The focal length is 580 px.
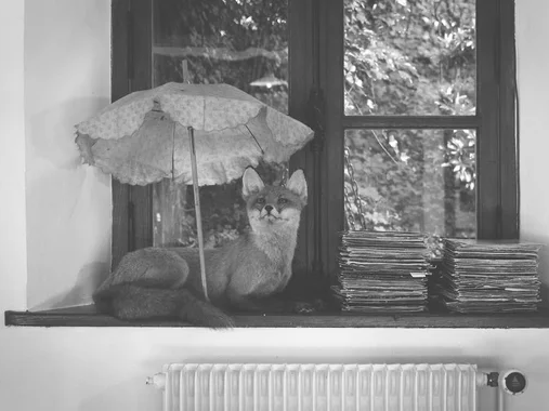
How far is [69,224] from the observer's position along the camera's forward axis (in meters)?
2.53

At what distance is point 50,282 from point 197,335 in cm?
66

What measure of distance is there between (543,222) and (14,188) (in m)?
2.21

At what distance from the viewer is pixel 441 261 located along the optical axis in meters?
2.65

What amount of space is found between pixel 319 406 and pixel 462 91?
1.59 metres

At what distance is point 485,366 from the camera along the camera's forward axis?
230cm

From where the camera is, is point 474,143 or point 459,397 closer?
point 459,397

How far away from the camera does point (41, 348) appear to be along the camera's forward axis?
92.9 inches

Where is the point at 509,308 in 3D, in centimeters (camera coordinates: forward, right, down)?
(230, 94, 41)

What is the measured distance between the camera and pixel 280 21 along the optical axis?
2.81 m

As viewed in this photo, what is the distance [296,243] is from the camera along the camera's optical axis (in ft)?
8.53

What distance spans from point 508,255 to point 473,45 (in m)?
1.06

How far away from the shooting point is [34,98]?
7.71 ft

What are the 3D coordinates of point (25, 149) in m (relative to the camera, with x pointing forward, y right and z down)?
(2.32, -0.98, -0.22)

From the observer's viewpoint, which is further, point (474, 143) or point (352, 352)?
point (474, 143)

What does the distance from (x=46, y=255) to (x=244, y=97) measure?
41.1 inches

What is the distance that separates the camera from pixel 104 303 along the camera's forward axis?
238 centimetres

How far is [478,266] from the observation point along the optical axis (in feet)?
7.63

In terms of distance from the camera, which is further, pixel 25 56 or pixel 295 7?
pixel 295 7

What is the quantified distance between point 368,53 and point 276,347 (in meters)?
1.45

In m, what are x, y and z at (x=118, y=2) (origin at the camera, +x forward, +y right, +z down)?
(2.79, -0.74, -0.96)
